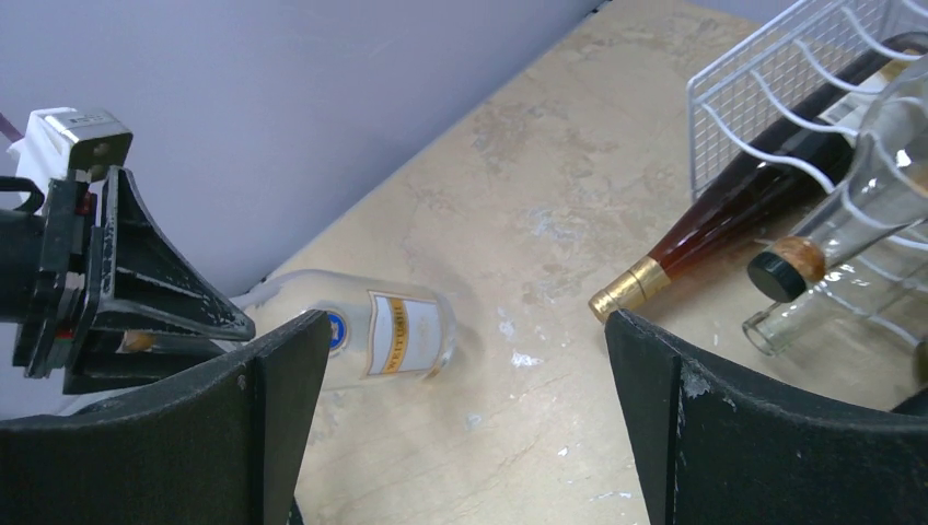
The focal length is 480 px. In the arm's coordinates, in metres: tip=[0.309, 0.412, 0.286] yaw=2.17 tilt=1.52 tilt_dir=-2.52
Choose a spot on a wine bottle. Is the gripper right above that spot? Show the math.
Wine bottle: at (758, 188)
Spot straight below the gripper: (602, 485)
Offset right in the image ≈ 0.159 m
Offset up in the image ≈ 0.185 m
Image right, in the arm's axes = (cos(yaw), sin(yaw)) = (cos(2.17), sin(2.17)) = (-0.564, 0.826)
Image up, in the arm's axes = (-sin(yaw), cos(yaw)) = (-0.826, -0.564)
Move = offset right × image right + offset up × image up = 0.159 × (-0.564, 0.826) + 0.185 × (-0.826, -0.564) = (-0.242, 0.027) m
Target = tip + move = (0.309, 0.412) + (-0.242, 0.027) = (0.067, 0.439) m
Distance to move = √((-0.242)² + 0.027²) = 0.244 m
Lined up (within 0.02 m)? 0.244 ≥ 0.02, so no
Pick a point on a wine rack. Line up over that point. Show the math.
Wine rack: at (775, 68)
Spot straight below the gripper: (602, 485)
Offset right in the image ≈ 0.194 m
Offset up in the image ≈ 0.270 m
Image right, in the arm's axes = (cos(yaw), sin(yaw)) = (cos(2.17), sin(2.17)) = (-0.564, 0.826)
Image up, in the arm's axes = (-sin(yaw), cos(yaw)) = (-0.826, -0.564)
Move = offset right × image right + offset up × image up = 0.194 × (-0.564, 0.826) + 0.270 × (-0.826, -0.564) = (-0.332, 0.008) m
Target = tip + move = (0.309, 0.412) + (-0.332, 0.008) = (-0.023, 0.420) m
Distance to move = √((-0.332)² + 0.008²) = 0.332 m
Already lined up (within 0.02 m)? 0.332 ≥ 0.02, so no
